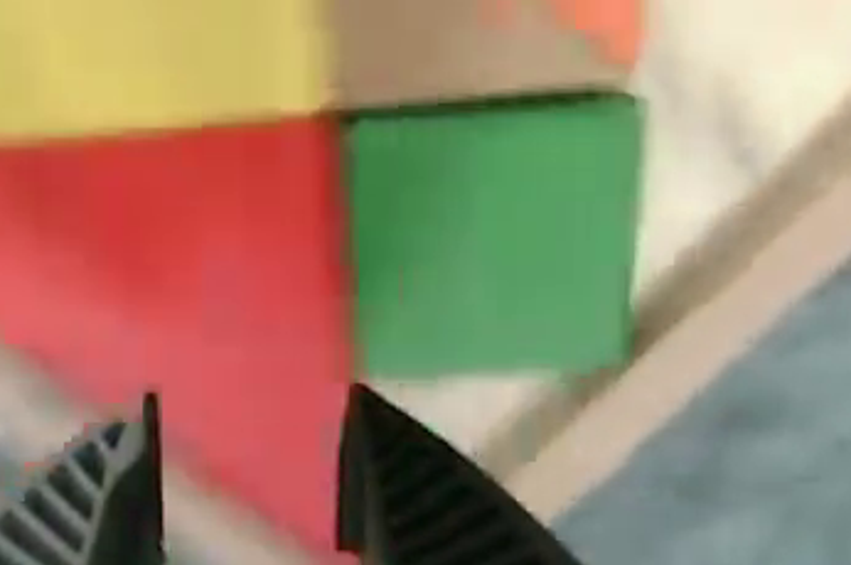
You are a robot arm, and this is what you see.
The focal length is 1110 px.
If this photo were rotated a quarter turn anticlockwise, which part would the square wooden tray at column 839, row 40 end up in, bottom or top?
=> Top.
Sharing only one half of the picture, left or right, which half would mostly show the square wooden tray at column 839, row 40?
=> Right.
